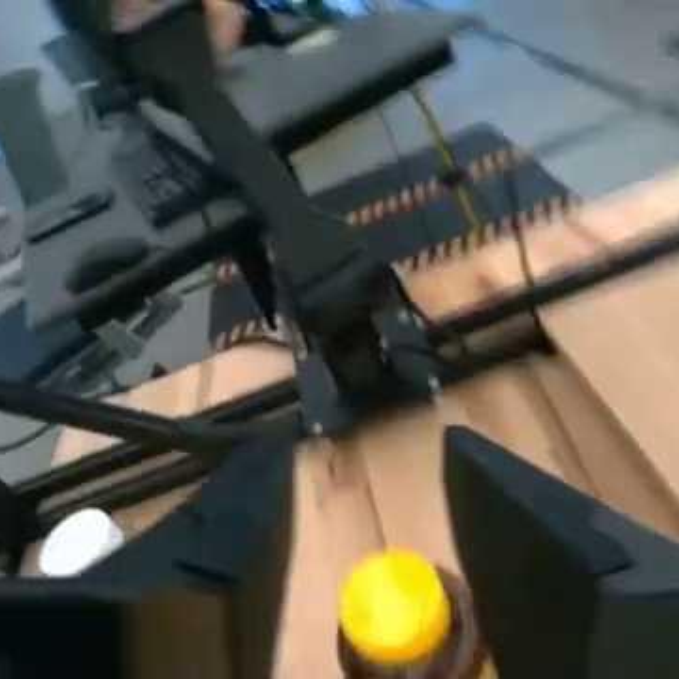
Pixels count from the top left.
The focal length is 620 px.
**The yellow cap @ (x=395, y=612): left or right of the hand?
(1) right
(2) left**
(1) right

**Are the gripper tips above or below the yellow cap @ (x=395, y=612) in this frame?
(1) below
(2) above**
(2) above

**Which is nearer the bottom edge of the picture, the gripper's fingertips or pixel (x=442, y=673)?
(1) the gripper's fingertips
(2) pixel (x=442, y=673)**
(2) pixel (x=442, y=673)

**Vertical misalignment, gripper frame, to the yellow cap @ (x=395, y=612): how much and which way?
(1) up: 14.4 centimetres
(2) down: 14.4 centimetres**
(2) down: 14.4 centimetres

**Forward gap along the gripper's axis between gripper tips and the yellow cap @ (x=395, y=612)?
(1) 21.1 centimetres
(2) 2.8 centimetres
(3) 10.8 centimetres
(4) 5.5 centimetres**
(3) 10.8 centimetres

